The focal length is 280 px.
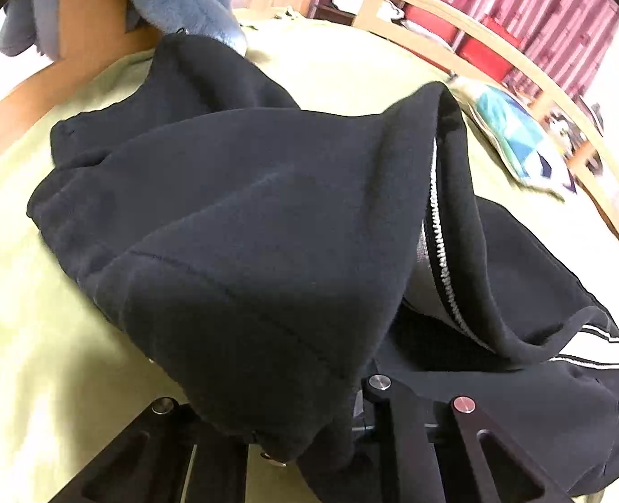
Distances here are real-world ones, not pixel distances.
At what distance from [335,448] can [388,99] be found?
0.435 meters

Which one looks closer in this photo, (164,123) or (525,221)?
(164,123)

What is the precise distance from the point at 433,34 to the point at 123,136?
5.918 feet

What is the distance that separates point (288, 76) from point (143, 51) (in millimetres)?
220

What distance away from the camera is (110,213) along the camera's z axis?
0.400 feet

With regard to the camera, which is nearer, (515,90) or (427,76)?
(427,76)

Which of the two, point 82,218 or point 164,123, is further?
point 164,123

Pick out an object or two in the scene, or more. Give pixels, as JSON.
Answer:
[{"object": "black pants", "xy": [235, 235]}, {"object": "cuffs", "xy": [63, 135]}]

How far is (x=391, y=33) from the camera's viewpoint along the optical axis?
66.2 centimetres

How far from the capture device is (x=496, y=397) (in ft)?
0.402

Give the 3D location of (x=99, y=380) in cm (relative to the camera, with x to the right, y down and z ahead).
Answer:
(-9.7, 5.8, 9.1)

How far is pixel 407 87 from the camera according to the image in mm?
453

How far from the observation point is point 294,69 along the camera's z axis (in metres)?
0.344

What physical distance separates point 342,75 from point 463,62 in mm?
612

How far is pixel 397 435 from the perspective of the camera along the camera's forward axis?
0.173ft

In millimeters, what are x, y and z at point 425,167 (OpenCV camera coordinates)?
(36, -26, 78)

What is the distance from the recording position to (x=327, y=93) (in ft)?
1.031

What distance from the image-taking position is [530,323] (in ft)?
0.560
